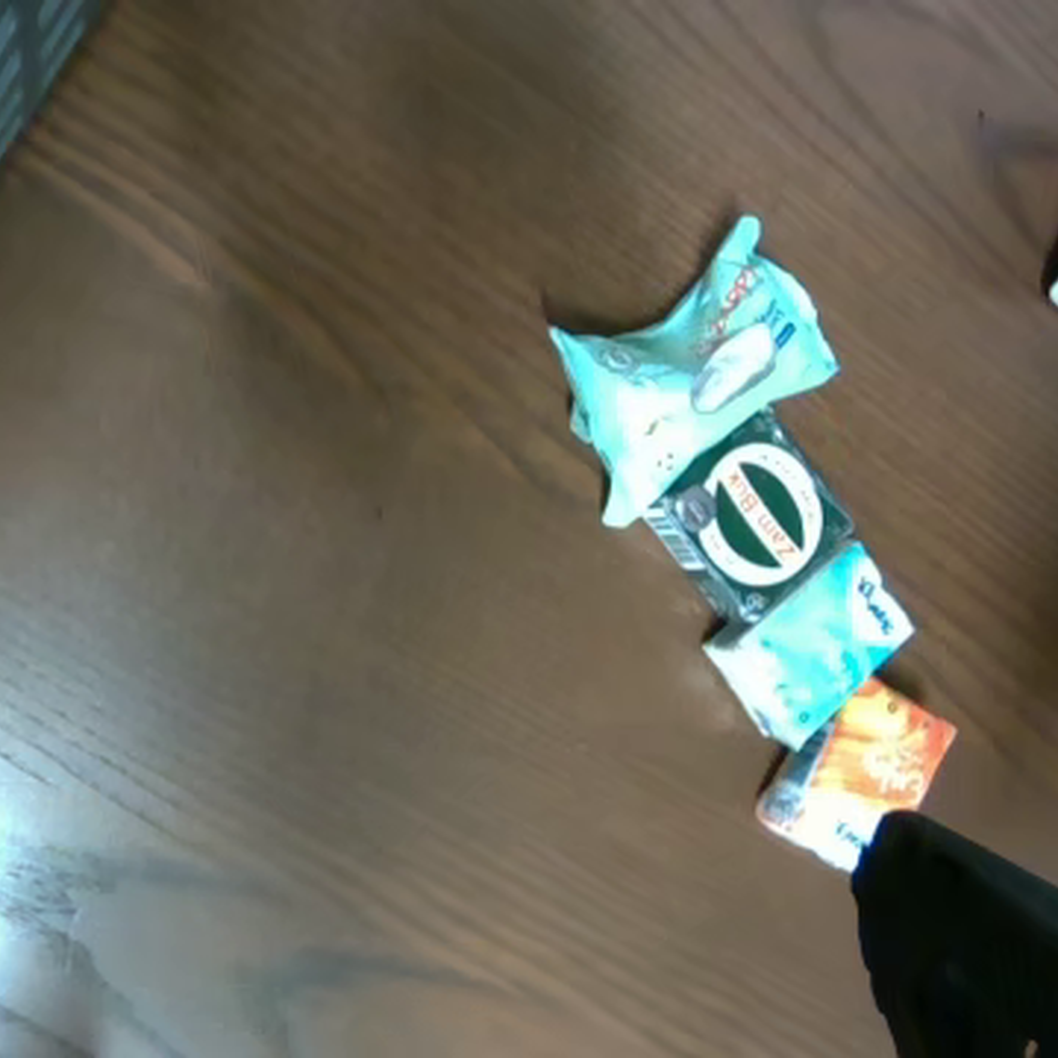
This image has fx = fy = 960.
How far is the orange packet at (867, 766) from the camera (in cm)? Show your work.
True size ≈ 7.6 cm
Edge pixels: (791, 839), (925, 711)
Size in the image = sqrt((925 - 791)^2 + (839 - 711)^2) = 185 px
Distance from the camera = focal length * true size / size in the image = 960 * 7.6 / 185 = 39.4 cm
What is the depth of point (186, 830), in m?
0.348
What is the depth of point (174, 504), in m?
0.346
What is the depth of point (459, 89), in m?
0.372
